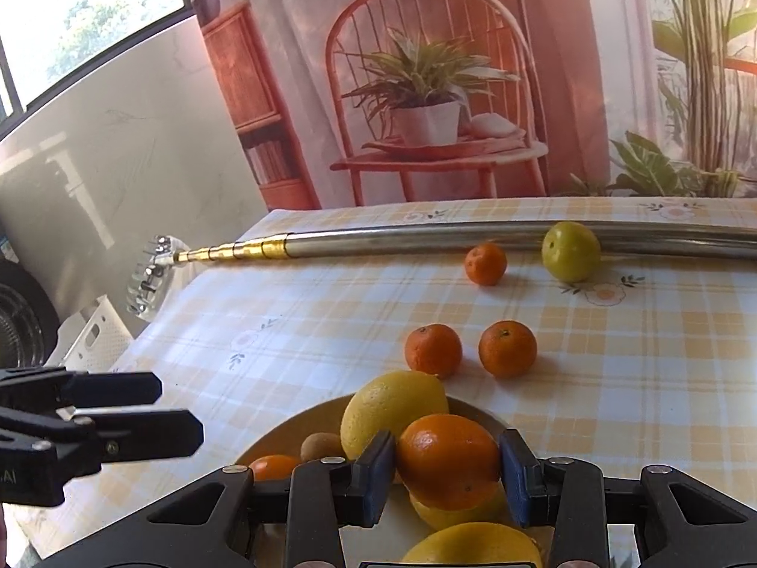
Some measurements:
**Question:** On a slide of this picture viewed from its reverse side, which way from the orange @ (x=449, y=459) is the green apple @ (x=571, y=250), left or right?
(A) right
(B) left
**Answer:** (B) left

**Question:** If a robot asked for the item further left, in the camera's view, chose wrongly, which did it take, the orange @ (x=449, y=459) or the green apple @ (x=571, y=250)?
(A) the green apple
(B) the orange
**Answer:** (A) the green apple

